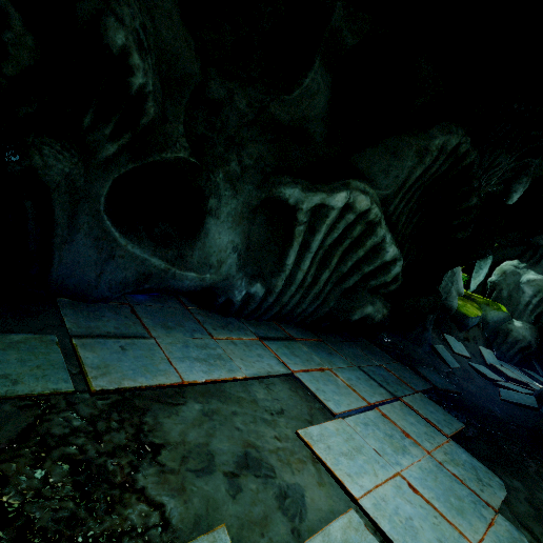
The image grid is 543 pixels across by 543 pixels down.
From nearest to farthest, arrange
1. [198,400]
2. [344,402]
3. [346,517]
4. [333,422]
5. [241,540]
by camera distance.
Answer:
[241,540]
[346,517]
[198,400]
[333,422]
[344,402]

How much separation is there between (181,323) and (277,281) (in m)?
1.46

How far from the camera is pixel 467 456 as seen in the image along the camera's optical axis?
13.1ft

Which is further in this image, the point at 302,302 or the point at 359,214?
the point at 302,302

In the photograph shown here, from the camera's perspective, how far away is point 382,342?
24.4 ft

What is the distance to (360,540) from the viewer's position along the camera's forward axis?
2.28 metres

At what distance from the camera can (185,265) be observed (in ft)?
13.9

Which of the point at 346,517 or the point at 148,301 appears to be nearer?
the point at 346,517

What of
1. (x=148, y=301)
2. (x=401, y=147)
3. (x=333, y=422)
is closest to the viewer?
(x=333, y=422)

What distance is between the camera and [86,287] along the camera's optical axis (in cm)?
384

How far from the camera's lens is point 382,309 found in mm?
5382

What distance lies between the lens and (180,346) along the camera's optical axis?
149 inches

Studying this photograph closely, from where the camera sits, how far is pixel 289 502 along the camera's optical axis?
95.8 inches

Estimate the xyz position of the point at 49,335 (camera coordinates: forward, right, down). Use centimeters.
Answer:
(309, -199, 59)

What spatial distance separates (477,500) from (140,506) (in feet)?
11.0

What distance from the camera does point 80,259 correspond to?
3.73 m

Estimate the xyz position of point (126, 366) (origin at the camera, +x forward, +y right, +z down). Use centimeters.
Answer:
(308, -132, 88)

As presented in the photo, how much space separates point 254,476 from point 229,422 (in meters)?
0.57

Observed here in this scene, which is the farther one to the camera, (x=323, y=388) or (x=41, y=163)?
(x=323, y=388)

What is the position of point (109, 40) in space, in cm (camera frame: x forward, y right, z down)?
(296, -131, -186)

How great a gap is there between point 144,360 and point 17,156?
2.11 m

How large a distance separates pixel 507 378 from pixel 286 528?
10307 mm

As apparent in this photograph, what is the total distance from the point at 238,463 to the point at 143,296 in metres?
2.86
